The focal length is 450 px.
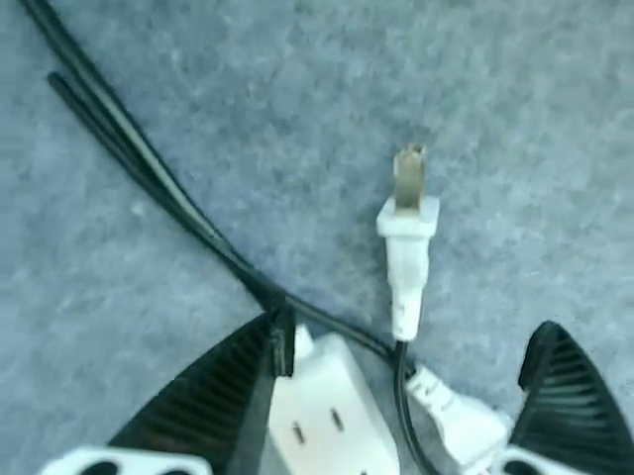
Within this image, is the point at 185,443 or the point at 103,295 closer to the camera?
the point at 185,443

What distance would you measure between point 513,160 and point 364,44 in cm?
5.6

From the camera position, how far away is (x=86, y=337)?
5.85 inches

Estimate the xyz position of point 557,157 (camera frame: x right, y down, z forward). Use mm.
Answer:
(69, -24, 135)

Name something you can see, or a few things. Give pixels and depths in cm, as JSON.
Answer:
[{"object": "grey desk", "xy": [514, 89], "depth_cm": 12.9}, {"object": "white socket block", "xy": [328, 416], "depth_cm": 13.5}, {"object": "white two-prong plug", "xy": [406, 223], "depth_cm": 12.6}]

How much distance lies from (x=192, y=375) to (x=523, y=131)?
112 millimetres

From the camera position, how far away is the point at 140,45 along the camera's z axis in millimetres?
122

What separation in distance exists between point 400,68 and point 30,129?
0.351 ft

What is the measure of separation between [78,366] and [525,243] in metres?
0.15

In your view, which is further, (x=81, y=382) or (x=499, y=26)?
(x=81, y=382)

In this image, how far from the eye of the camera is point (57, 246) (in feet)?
0.46

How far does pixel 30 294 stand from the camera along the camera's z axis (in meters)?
0.14

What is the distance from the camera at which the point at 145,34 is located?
0.12 meters

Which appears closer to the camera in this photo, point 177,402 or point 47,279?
point 177,402

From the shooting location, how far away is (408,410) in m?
0.15

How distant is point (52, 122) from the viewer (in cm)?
12.8

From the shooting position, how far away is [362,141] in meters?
0.13

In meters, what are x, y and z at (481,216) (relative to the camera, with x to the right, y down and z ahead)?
(0.048, -0.007, 0.140)
